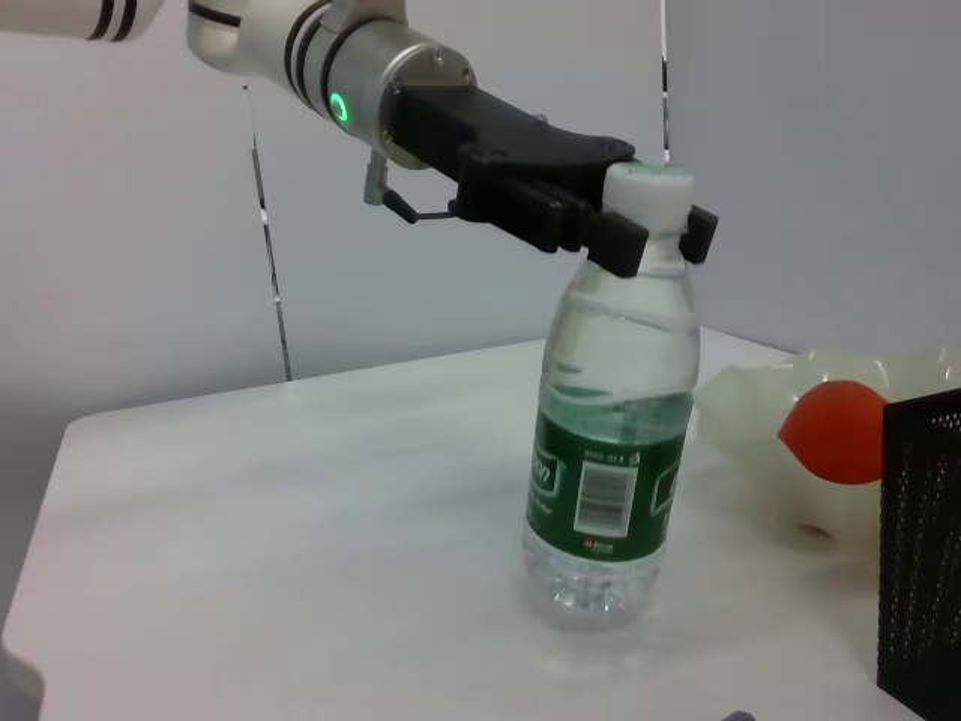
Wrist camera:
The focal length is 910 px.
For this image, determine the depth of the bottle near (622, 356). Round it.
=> 13 inches
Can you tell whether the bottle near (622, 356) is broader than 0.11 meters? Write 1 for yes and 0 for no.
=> 0
